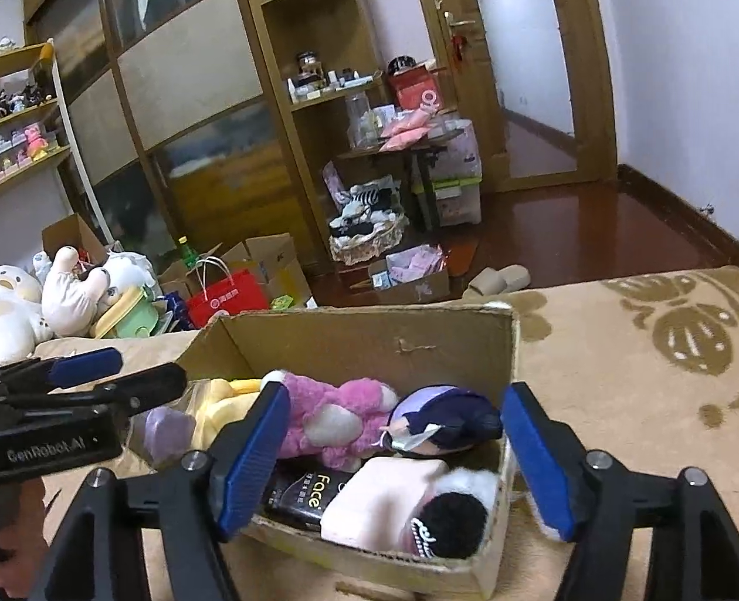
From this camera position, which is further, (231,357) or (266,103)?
(266,103)

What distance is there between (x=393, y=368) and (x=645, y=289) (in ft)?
0.943

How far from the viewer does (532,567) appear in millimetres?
157

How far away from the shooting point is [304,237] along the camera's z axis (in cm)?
146.2

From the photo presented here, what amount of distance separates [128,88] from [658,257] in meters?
2.278

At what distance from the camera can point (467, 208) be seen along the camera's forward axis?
149.4 cm

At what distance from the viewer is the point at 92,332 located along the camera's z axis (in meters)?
0.804

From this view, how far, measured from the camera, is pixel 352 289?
1.320 meters

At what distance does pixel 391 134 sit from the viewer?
40.62 inches

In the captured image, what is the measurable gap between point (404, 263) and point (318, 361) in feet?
3.082

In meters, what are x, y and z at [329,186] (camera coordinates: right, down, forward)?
(-0.167, -0.461, 1.413)

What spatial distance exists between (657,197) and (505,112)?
903 mm

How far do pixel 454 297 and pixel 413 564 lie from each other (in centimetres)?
109.1

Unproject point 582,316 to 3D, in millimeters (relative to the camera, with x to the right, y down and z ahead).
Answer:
(208, 16, 311)

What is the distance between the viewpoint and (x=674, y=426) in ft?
0.596

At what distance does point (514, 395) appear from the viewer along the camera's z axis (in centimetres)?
10.5

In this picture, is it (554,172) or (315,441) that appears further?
(554,172)

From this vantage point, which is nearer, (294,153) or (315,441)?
(315,441)

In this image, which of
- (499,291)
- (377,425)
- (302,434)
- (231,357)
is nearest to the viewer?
(302,434)

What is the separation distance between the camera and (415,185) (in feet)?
4.900

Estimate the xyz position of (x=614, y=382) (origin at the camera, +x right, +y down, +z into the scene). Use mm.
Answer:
(196, 68, 238)

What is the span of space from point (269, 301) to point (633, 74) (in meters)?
1.973

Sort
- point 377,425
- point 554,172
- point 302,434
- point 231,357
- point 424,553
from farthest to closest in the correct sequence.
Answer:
point 554,172 → point 231,357 → point 377,425 → point 302,434 → point 424,553
